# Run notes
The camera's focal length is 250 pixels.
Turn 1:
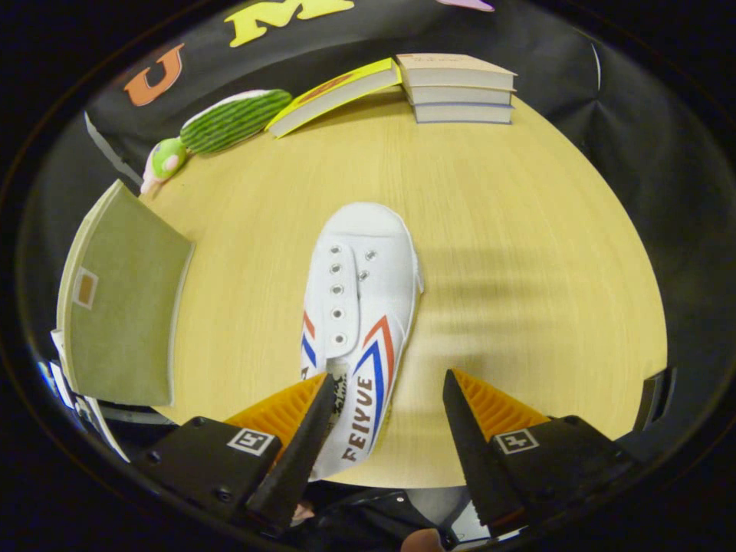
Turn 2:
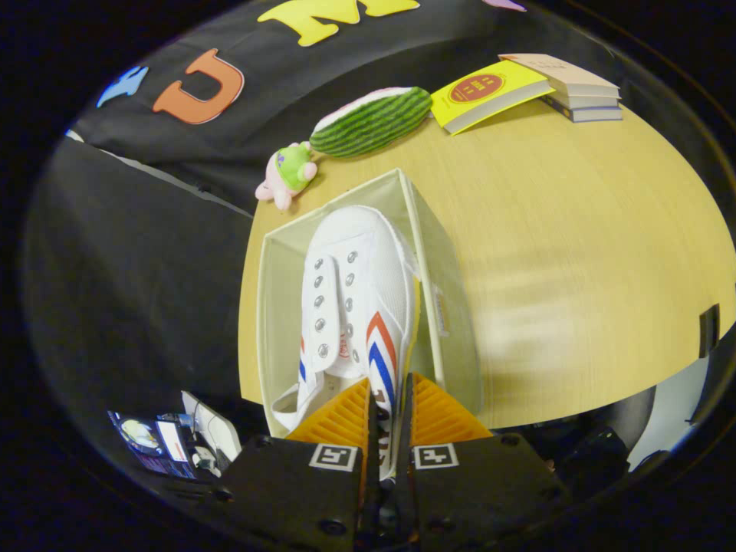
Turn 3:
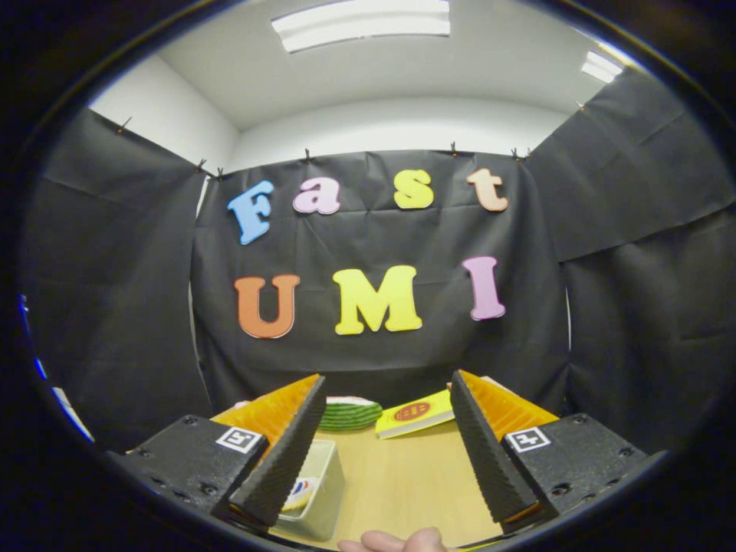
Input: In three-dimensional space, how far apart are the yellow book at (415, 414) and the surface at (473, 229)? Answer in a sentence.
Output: Going straight from the yellow book at (415, 414) to the surface at (473, 229) covers 92.4 cm.
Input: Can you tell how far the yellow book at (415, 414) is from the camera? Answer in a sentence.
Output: Measured from the camera, the yellow book at (415, 414) is 64.1 cm away.
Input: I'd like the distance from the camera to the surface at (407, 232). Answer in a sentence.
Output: From the lens, the surface at (407, 232) is about 111.0 cm away.
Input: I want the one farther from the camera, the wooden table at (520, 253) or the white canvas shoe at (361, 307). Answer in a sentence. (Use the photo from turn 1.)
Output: Between the wooden table at (520, 253) and the white canvas shoe at (361, 307), the object deeper in the scene is the wooden table.
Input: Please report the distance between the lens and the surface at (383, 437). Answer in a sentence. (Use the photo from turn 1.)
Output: Relative to the camera, the surface at (383, 437) sits at a depth of 16.4 cm.
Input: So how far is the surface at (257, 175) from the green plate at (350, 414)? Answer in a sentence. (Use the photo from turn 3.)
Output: In the real scene, the surface at (257, 175) and the green plate at (350, 414) are separated by 156.1 cm, point to point.
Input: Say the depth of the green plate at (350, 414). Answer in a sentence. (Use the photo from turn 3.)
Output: Seen from the camera, the green plate at (350, 414) lies at a depth of 67.6 cm.
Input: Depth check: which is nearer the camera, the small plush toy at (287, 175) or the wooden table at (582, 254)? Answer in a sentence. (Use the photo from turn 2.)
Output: Of the small plush toy at (287, 175) and the wooden table at (582, 254), the camera is closer to the wooden table.
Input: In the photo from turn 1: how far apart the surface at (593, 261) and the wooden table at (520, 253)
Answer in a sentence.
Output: The segment joining the surface at (593, 261) and the wooden table at (520, 253) has a length of 8.8 cm.
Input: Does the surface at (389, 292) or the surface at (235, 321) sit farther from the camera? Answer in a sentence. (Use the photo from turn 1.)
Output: As for the surface at (389, 292) and the surface at (235, 321), the farther away is the surface at (235, 321).
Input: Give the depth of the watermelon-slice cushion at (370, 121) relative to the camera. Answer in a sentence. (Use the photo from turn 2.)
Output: Looking through the camera, the watermelon-slice cushion at (370, 121) is about 41.7 cm away.
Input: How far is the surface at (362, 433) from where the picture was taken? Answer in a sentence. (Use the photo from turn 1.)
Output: The image puts the surface at (362, 433) at a depth of 13.0 cm.
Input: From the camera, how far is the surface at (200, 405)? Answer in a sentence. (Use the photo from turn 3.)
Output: The scene depth at the surface at (200, 405) is 86.0 cm.
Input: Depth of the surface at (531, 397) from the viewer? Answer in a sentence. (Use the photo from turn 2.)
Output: The distance between the camera and the surface at (531, 397) comes out to 22.8 cm.
